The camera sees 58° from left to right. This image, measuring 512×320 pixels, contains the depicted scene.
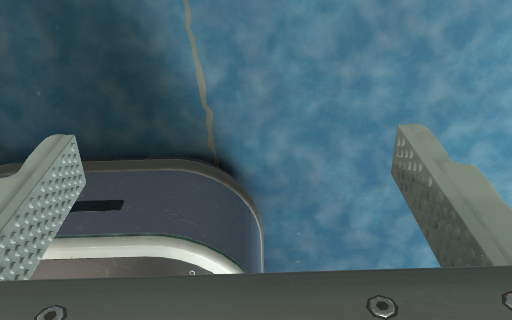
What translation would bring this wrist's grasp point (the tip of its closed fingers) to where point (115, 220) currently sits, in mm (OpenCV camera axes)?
(-156, 72, 368)

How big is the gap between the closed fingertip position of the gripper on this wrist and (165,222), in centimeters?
38.4

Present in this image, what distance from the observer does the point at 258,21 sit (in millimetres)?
623

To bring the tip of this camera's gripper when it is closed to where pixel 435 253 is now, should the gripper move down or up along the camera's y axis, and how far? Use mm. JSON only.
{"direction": "down", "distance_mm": 28}

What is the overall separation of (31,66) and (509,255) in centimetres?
68.3

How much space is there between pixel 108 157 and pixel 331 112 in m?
0.353

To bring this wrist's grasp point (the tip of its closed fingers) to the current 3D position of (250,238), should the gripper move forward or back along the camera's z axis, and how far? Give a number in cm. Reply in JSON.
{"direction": "forward", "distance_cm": 44.3}

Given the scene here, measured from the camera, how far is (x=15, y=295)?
7.4 centimetres

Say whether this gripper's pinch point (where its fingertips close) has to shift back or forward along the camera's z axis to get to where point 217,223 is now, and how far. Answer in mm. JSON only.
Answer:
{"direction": "forward", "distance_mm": 398}

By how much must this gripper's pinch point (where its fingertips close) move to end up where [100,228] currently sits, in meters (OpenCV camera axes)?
(-0.169, 0.080, 0.355)

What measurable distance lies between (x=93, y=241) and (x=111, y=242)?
0.065 feet

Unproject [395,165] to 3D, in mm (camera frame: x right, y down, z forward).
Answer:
(49, 2, 160)

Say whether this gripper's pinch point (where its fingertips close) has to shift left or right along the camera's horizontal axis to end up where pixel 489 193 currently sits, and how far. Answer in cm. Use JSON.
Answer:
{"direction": "right", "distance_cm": 6.7}

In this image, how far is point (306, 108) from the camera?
2.250 ft

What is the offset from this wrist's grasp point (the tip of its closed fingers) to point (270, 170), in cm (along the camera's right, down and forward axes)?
(3.0, 1.9, 57.3)

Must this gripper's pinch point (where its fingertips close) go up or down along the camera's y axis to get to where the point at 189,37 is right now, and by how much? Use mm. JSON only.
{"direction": "up", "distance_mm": 167}

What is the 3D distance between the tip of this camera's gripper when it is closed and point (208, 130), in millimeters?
543

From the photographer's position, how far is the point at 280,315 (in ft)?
0.226

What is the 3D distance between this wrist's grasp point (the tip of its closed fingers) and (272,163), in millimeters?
568

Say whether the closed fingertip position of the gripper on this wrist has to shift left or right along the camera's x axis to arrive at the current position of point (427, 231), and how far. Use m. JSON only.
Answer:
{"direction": "right", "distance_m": 0.056}
